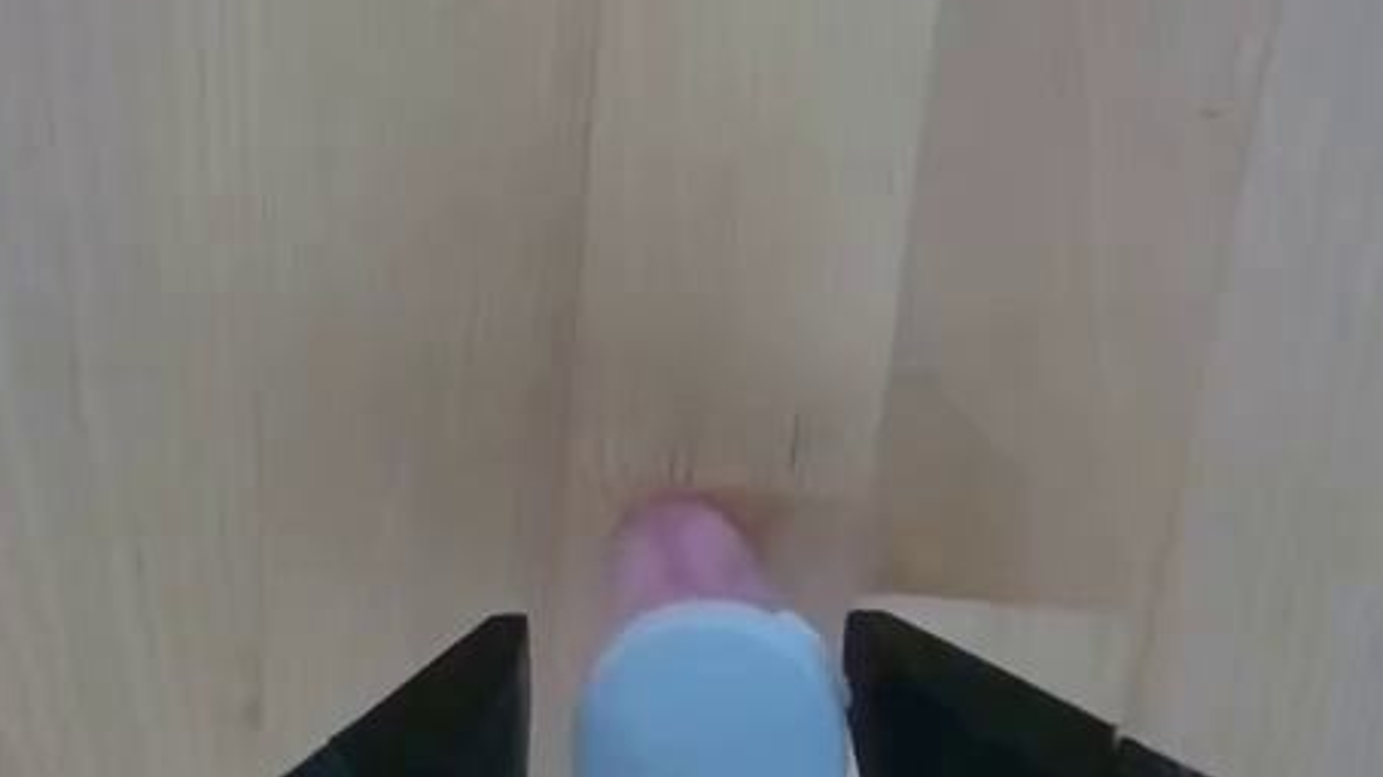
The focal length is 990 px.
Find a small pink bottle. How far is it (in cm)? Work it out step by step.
Pixel: (693, 726)
Edges: (586, 687), (839, 687)
Span in the image = 839 - 586 = 253 px
Actual span: about 2.5 cm
Distance from the camera = focal length * actual span / span in the image = 990 * 2.5 / 253 = 9.8 cm
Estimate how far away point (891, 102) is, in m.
0.142
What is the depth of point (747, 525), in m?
0.156
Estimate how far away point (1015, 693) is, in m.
0.086
